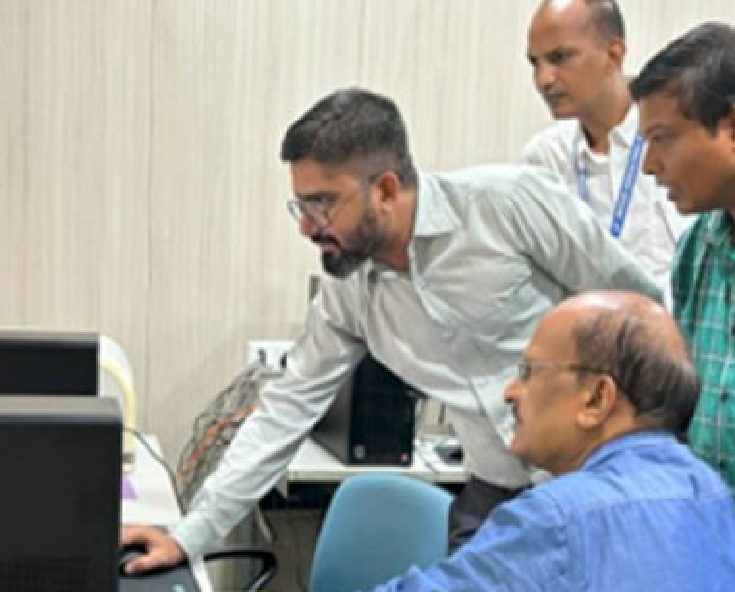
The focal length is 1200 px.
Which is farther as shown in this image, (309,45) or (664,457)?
(309,45)

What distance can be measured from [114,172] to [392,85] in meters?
0.90

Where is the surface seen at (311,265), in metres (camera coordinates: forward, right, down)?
(3.78, -0.18, -0.10)

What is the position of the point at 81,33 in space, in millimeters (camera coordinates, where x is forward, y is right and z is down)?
(3527, -836, -766)

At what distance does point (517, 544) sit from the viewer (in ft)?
4.70

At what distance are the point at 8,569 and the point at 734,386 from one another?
1.17 metres

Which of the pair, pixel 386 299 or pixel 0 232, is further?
pixel 0 232

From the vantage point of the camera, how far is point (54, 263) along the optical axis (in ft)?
11.7

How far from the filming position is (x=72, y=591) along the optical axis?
56.3 inches

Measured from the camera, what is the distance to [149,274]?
12.0ft

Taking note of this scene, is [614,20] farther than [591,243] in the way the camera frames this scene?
Yes

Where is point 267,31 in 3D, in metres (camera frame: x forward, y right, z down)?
(3.66, -0.30, -0.79)

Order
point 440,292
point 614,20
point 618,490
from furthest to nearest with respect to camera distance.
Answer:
point 614,20 → point 440,292 → point 618,490

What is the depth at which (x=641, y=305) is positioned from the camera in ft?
5.23

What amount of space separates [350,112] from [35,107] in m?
1.61

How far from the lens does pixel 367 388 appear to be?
3213 mm

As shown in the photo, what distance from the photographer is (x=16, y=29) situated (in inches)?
137

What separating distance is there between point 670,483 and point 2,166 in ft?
8.37

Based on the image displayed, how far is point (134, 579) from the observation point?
1.99 metres

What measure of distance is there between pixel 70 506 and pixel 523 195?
1.27 metres

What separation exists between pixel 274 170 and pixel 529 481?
1.63 m

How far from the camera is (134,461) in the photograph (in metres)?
2.92

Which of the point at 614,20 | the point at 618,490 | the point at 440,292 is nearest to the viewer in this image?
the point at 618,490
